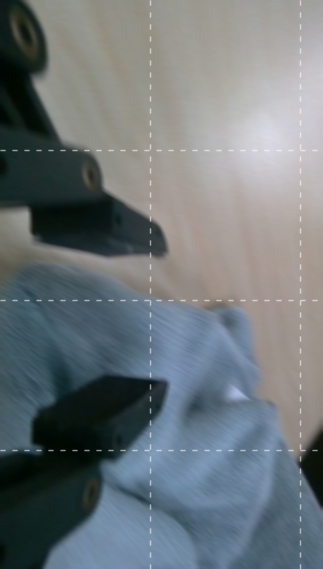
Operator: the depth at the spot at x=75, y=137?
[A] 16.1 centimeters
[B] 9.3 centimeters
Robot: [A] 16.1 centimeters
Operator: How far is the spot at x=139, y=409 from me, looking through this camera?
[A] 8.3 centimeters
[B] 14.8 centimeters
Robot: [A] 8.3 centimeters
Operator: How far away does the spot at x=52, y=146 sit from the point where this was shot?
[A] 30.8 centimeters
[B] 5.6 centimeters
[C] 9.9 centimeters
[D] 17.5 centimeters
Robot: [B] 5.6 centimeters
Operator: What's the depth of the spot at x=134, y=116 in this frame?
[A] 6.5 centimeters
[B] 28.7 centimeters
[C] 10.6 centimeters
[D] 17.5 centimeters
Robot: [D] 17.5 centimeters
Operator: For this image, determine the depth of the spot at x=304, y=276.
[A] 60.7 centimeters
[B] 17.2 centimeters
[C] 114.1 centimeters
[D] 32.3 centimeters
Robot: [D] 32.3 centimeters
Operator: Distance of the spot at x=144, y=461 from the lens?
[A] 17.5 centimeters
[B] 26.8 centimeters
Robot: [A] 17.5 centimeters
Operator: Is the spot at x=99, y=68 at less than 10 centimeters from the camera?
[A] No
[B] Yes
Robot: [A] No
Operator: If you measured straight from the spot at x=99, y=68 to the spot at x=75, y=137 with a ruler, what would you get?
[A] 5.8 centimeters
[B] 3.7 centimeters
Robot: [B] 3.7 centimeters
